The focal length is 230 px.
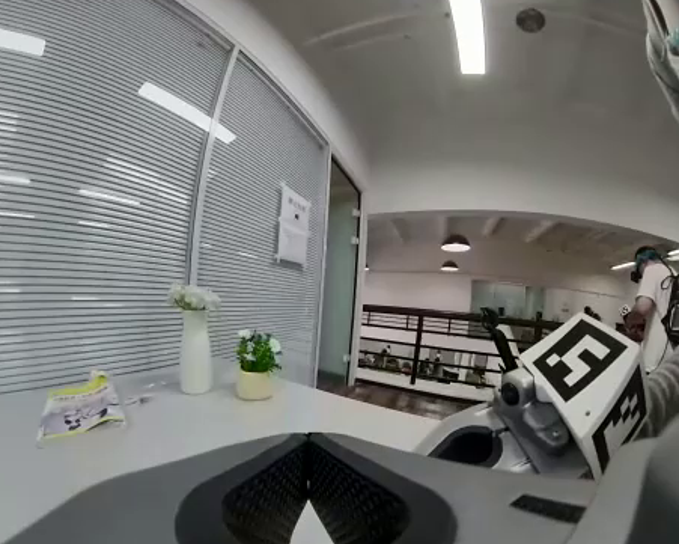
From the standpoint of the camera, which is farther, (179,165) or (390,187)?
(390,187)

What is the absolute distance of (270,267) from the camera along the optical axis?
1.291m

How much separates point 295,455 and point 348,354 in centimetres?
264.5

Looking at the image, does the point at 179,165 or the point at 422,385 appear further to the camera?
the point at 422,385

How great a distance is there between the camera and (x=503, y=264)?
13.011 ft

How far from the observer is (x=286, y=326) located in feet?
4.707

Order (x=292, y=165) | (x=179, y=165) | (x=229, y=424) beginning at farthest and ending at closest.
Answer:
(x=292, y=165) → (x=179, y=165) → (x=229, y=424)

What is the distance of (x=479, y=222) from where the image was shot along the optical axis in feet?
11.906

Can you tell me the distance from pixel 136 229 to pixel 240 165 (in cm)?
63.5

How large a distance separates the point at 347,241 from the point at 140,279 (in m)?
2.325

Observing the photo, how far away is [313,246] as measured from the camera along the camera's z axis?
1.763m

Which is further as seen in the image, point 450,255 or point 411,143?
point 450,255

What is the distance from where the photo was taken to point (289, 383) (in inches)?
26.43

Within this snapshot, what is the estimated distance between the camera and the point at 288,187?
1.431 metres

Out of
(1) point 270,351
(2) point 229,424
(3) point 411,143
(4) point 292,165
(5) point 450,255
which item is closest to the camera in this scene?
(2) point 229,424

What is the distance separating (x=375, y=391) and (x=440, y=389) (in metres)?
0.841

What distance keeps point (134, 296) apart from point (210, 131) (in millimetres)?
795

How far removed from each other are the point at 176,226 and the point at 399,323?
10.834 feet

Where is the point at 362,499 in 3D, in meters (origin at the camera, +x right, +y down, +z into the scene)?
(0.011, 0.077, 0.054)

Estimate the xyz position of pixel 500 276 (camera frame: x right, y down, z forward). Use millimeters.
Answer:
(3068, -16, 3969)

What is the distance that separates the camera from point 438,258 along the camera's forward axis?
450.5cm

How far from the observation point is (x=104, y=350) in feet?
1.550

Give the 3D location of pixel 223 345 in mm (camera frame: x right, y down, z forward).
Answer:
(-552, 342, 945)
